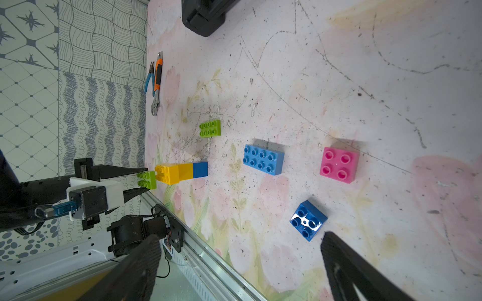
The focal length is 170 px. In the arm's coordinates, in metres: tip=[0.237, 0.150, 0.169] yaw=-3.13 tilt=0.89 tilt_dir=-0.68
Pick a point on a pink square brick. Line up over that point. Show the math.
Pink square brick: pixel (340, 160)
Going straight down, the gripper lands at: (328, 197)
Gap right in the image ≈ 0.019 m
Gap up in the image ≈ 0.043 m
Image right, in the arm's axes = (cos(yaw), sin(yaw)) = (cos(-3.13), sin(-3.13)) = (-1.000, -0.012)
Image up, in the arm's axes = (-sin(yaw), cos(yaw)) = (0.012, -1.000)
Move = gap right * image right + gap up * image up = 0.019 * (-1.000, -0.012) + 0.043 * (0.012, -1.000) = (-0.018, -0.043) m
Target = tip + move = (0.237, 0.150) + (-0.018, -0.043) = (0.219, 0.107) m
Distance to move = sqrt((-0.018)^2 + (-0.043)^2) = 0.047 m
Already lined up (within 0.02 m)? 0.047 >= 0.02, so no
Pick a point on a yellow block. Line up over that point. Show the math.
Yellow block: pixel (186, 166)
Going straight down, the gripper lands at: (328, 197)
Gap right in the image ≈ -0.258 m
Gap up in the image ≈ 0.026 m
Image right, in the arm's axes = (cos(yaw), sin(yaw)) = (cos(-3.13), sin(-3.13)) = (-1.000, -0.012)
Image up, in the arm's axes = (-sin(yaw), cos(yaw)) = (0.012, -1.000)
Move = gap right * image right + gap up * image up = -0.258 * (-1.000, -0.012) + 0.026 * (0.012, -1.000) = (0.258, -0.023) m
Target = tip + move = (0.237, 0.150) + (0.258, -0.023) = (0.495, 0.127) m
Distance to move = sqrt(0.258^2 + (-0.023)^2) = 0.259 m
Already lined up (within 0.02 m)? 0.259 >= 0.02, so no
